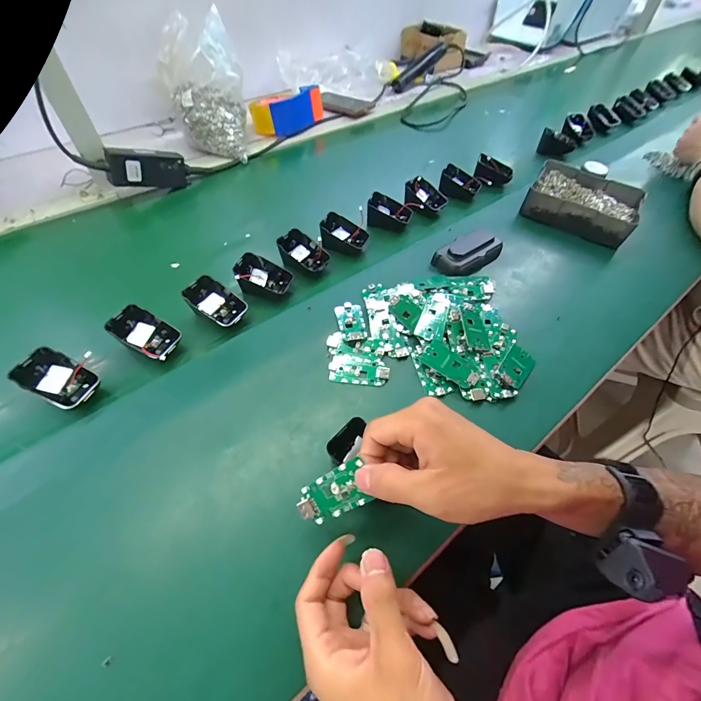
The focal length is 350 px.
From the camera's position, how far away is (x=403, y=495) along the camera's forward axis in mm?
225

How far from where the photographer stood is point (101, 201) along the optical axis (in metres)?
0.593

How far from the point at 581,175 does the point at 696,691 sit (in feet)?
2.182

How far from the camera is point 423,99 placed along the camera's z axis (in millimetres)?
991

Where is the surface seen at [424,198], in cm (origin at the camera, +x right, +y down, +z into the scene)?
(12.5, -25.5, 59.2)

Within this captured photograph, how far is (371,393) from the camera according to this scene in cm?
37.4

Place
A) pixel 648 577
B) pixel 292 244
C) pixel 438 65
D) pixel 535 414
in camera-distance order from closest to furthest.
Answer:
pixel 648 577
pixel 535 414
pixel 292 244
pixel 438 65

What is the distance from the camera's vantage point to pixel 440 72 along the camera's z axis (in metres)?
1.049

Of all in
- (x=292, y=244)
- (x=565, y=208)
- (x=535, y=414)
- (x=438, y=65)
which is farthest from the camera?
(x=438, y=65)

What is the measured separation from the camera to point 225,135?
2.170 ft

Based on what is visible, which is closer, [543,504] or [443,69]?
[543,504]

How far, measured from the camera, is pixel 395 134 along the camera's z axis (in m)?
0.864

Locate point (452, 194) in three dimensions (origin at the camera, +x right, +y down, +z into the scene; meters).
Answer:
(0.175, -0.266, 0.601)

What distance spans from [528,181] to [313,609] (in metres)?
0.728

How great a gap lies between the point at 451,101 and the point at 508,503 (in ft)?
3.597

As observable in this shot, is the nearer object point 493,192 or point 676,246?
point 676,246

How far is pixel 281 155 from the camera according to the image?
78.3cm

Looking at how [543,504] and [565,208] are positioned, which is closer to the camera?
[543,504]

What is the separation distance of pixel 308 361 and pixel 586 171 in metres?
0.610

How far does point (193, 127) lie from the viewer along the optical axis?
2.122ft

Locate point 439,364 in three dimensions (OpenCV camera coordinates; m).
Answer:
(0.097, 0.015, 0.382)

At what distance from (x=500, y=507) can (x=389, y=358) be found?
7.97 inches

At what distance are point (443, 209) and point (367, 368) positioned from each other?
338mm
